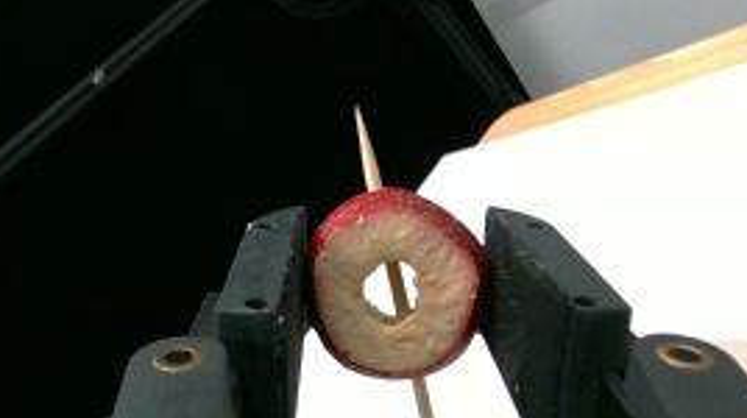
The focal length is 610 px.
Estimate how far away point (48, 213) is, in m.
1.151
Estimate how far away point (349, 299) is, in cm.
8.5
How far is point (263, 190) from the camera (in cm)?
136.4
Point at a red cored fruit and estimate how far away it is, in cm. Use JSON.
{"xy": [388, 227], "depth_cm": 8.3}
